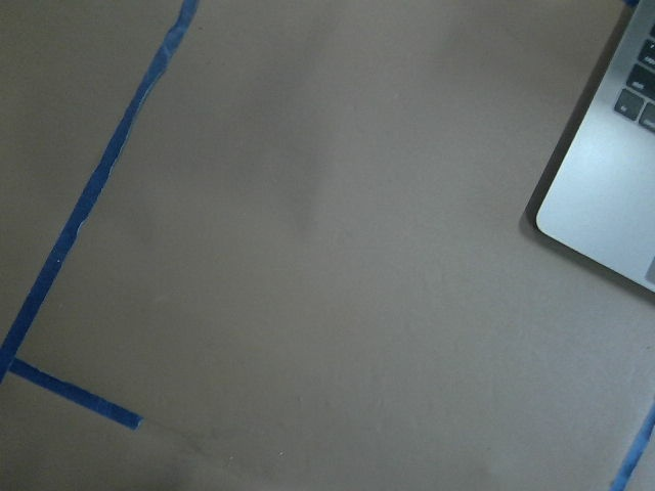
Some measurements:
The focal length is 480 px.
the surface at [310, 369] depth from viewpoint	0.305 m
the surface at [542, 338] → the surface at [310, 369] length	0.155 m
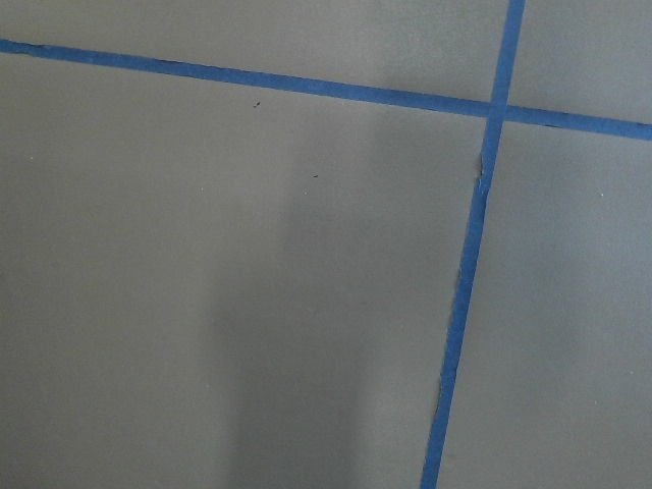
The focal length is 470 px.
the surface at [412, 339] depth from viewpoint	0.315 m
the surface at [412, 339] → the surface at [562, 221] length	0.124 m
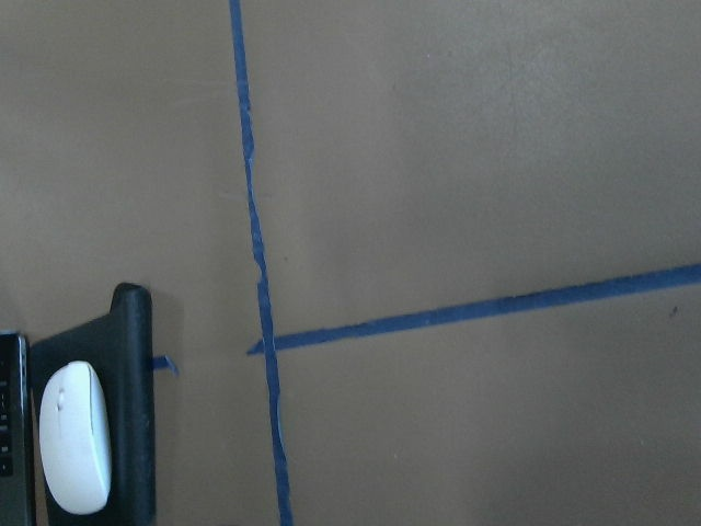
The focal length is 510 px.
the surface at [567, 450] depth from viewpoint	0.277 m
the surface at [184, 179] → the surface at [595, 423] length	0.328 m
